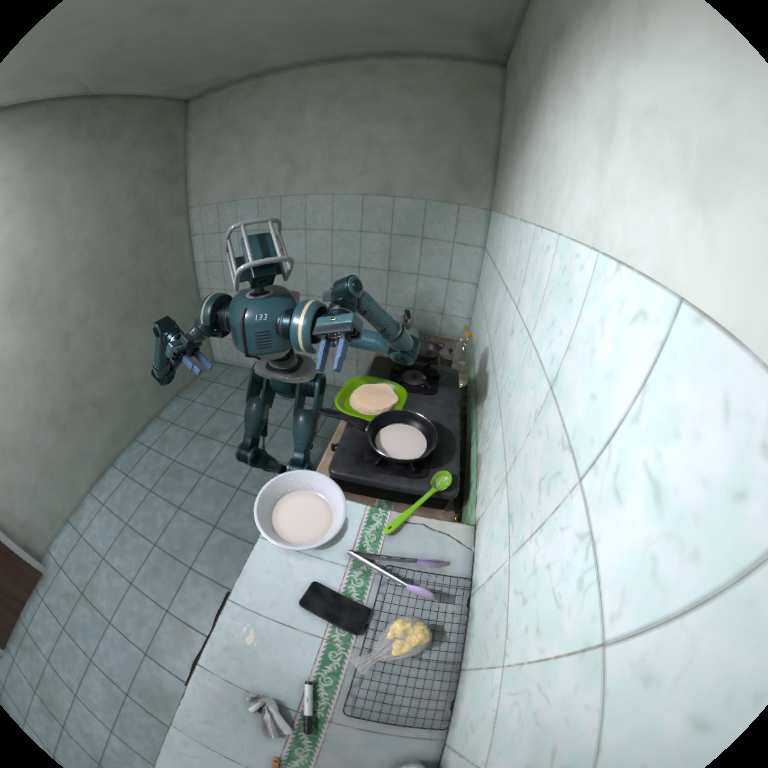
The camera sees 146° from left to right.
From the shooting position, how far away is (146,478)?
1.569m

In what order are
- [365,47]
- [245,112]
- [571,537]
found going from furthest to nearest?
[245,112], [365,47], [571,537]

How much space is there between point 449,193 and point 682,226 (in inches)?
66.85

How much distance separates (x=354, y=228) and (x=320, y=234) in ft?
0.812

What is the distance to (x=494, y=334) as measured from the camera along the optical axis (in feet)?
3.561

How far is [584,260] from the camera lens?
14.91 inches

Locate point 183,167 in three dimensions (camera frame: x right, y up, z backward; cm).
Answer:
(-162.3, 175.3, -160.9)

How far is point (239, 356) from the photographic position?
8.681ft

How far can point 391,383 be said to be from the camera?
129.9cm

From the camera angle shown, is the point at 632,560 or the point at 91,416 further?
the point at 91,416

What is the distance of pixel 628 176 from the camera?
227 mm

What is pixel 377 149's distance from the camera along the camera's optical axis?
56.89 inches

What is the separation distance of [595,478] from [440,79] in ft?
6.733

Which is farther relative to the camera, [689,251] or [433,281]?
[433,281]

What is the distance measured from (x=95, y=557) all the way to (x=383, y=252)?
273.2cm

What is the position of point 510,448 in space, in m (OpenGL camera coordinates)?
(0.293, -0.149, -0.645)

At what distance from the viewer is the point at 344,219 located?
5.756 feet

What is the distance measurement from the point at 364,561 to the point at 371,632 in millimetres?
182

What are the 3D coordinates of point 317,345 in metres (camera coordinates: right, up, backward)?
(-0.535, 0.310, -2.376)

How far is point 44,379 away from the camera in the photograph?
38.38 inches

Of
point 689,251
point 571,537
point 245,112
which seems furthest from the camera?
point 245,112

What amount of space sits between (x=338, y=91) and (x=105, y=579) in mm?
3245

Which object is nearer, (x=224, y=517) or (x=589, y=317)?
(x=589, y=317)
